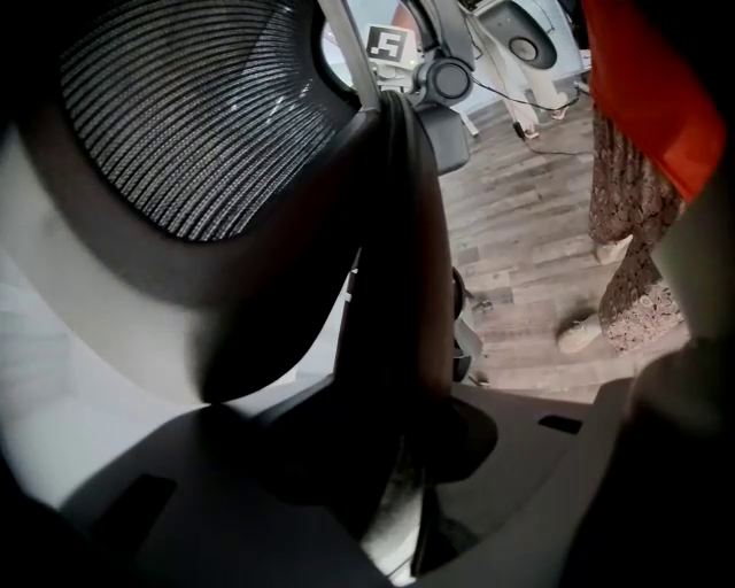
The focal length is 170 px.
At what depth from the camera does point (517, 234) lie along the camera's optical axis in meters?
0.772

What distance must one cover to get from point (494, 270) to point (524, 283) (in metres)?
0.180

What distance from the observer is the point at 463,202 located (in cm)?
109.8

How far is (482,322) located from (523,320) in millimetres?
206

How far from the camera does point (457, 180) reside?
3.865ft

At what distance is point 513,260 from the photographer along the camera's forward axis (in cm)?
76.6

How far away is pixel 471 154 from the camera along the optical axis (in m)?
1.124

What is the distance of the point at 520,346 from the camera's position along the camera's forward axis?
2.115 ft

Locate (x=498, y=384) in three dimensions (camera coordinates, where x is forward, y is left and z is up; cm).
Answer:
(66.3, -63.4, -44.0)

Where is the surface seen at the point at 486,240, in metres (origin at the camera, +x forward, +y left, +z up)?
(0.914, -0.724, 0.322)

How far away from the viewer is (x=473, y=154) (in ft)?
3.624

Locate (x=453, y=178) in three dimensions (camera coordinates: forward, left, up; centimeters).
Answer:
(121.8, -71.9, 96.9)

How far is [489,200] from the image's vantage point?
94.0cm

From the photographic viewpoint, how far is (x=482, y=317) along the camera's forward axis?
2.721 feet
